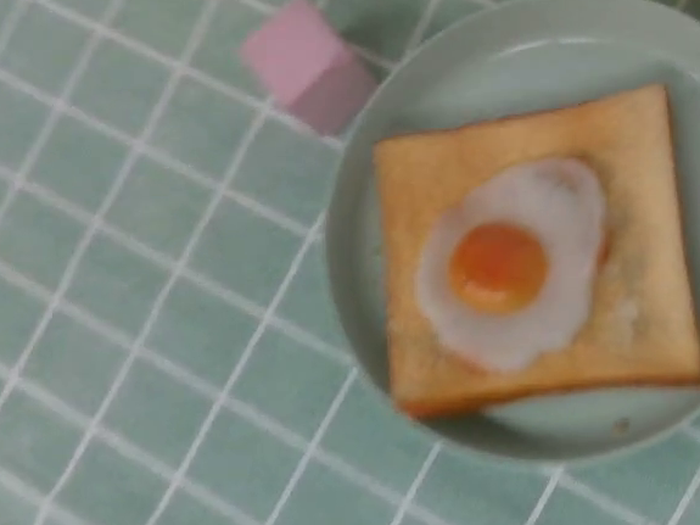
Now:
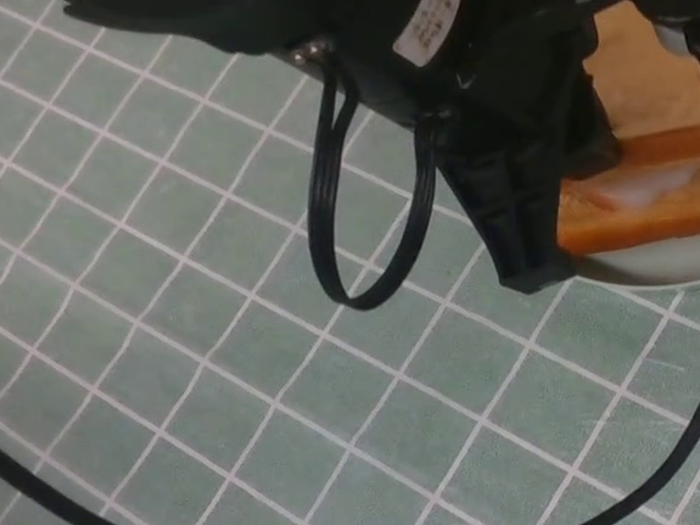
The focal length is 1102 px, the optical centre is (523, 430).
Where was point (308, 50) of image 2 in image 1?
moved
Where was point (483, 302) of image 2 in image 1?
[353, 450]
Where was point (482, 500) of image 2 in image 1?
out of view
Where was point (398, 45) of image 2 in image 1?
moved
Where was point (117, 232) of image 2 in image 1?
out of view
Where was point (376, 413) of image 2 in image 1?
out of view
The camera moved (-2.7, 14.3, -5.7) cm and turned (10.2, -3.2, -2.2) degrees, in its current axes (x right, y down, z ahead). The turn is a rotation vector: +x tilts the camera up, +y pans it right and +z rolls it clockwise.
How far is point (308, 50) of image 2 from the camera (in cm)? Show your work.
Match in image 1: it moved, so can't triangulate
Depth ≈ 30.2 cm
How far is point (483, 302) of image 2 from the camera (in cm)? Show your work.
Match in image 1: (353, 450)
Lens distortion: small
Corrected for the turn = (353, 450) rotated by (-10.2, 3.2, 2.2) degrees = (409, 643)
Parallax in y = 643 - 302 = 341 px
Pixels from centre = 643 - 430 = 213 px
Depth = (focal length * move down - pixels from centre * move ahead) / parallax = (1102 * 14.3 - 213 * (-5.7)) / 341 = (15758.6 - (-1214.1)) / 341 = 16972.7 / 341 = 49.8 cm
